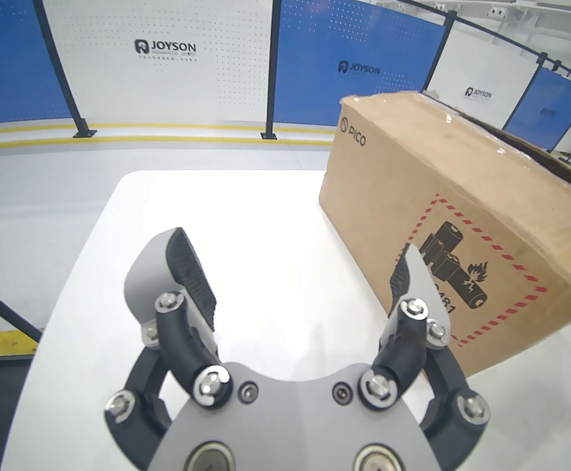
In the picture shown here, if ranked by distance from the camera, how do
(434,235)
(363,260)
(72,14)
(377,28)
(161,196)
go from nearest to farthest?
(434,235) < (363,260) < (161,196) < (72,14) < (377,28)

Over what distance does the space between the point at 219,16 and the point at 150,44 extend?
19.32 inches

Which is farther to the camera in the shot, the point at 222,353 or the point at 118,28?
the point at 118,28

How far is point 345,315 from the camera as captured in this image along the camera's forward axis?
0.250 m

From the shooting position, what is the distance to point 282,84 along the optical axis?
180.7 centimetres

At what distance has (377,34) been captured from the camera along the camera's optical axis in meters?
1.657

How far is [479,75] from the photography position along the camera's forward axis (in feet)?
6.513

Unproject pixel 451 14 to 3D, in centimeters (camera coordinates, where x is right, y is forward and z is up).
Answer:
(135.2, 159.7, 181.8)

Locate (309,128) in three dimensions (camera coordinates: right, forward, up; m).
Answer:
(0.234, 2.167, 1.048)

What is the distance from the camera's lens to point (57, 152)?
4.787 ft

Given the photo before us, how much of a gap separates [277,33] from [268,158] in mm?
880

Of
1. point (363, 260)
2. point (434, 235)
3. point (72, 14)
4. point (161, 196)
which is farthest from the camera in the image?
point (72, 14)

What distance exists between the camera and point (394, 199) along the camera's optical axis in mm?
219

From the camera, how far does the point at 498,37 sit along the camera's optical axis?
173.6cm

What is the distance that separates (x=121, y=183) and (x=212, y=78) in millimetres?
1755

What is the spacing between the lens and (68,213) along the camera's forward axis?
1103 mm

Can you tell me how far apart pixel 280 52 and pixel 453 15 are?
1.479 meters

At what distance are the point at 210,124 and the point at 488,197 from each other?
85.12 inches

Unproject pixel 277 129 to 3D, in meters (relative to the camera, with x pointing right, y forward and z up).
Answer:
(-0.080, 2.120, 1.006)

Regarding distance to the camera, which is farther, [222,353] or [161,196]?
[161,196]

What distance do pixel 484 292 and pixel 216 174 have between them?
1.370 feet

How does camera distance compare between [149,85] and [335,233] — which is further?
[149,85]

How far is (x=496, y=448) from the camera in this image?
0.540 ft
